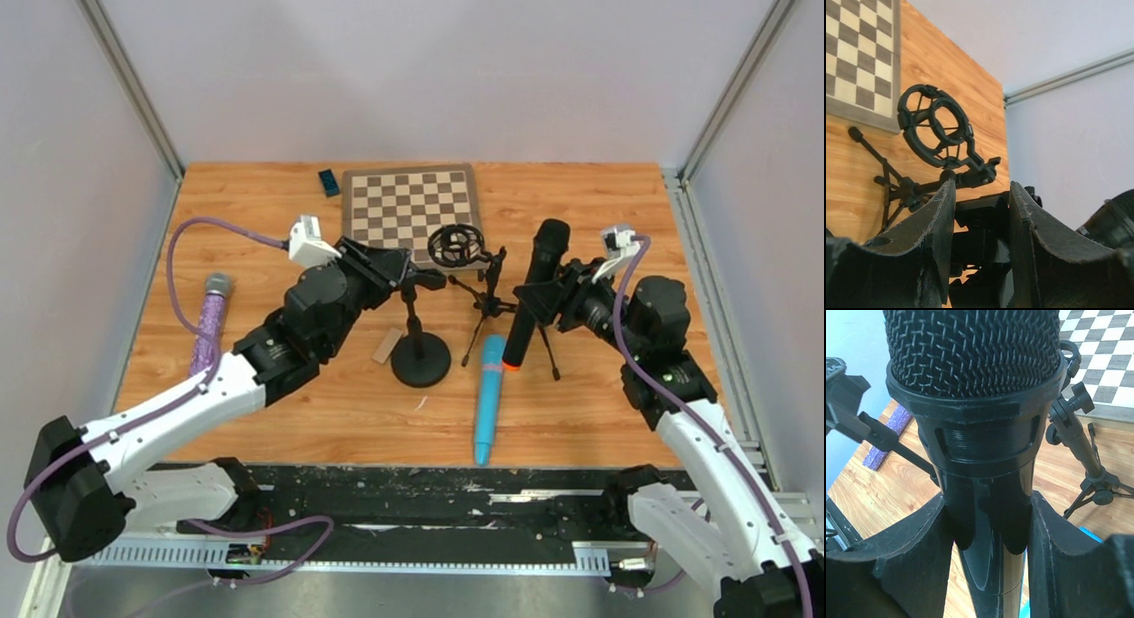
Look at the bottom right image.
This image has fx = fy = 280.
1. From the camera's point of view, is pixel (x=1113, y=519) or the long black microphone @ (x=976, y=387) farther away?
pixel (x=1113, y=519)
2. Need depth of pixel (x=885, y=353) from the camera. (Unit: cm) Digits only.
80.4
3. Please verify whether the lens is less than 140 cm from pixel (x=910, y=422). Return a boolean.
true
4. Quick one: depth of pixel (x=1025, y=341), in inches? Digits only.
2.5
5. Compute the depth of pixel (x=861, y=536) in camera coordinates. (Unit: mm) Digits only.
612
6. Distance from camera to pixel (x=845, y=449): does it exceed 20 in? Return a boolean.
true
